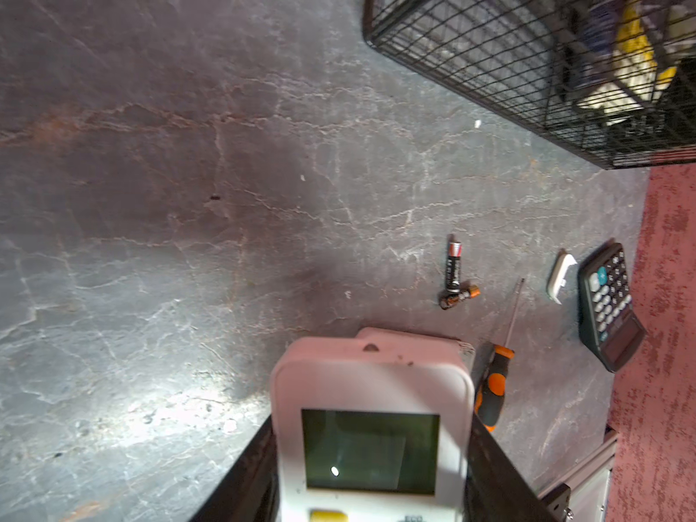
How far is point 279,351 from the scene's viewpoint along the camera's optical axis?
188 mm

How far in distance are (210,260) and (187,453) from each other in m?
0.103

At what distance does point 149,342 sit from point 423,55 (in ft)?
0.802

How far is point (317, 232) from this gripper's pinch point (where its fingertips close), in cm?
12.2

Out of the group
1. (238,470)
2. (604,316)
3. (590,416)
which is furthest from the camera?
(590,416)

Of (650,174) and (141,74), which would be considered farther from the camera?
(650,174)

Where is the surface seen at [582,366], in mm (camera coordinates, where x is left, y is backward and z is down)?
(-359, -424, 151)

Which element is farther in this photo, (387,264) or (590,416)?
(590,416)

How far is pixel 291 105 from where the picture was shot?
0.175 meters

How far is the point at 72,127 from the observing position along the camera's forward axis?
134 mm

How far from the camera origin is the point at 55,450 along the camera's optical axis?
0.479 ft

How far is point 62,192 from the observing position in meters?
0.135

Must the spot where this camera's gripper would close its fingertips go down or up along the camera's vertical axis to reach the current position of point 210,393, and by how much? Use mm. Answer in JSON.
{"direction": "down", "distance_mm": 19}

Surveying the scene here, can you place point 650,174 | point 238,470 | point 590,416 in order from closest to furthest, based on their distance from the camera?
point 238,470
point 590,416
point 650,174

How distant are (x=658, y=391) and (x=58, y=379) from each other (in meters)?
0.796

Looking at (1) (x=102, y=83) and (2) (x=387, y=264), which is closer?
(1) (x=102, y=83)

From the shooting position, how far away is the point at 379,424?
0.258 feet

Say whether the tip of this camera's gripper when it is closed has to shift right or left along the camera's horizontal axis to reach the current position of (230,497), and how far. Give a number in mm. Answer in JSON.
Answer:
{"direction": "left", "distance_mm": 31}

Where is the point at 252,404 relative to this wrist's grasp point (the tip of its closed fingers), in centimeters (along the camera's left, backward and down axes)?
(6.3, -8.9, 3.1)

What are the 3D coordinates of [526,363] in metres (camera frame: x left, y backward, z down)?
(-0.218, -0.344, 0.117)

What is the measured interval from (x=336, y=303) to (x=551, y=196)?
0.289 meters

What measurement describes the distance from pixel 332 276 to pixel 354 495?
0.424 feet

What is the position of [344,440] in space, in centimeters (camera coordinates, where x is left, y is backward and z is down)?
(0.1, -8.0, 4.6)

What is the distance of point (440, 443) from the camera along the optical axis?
0.078 metres

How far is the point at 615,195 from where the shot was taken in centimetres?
40.6

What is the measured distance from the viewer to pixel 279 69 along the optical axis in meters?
0.169

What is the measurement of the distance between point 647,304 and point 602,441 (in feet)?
0.825
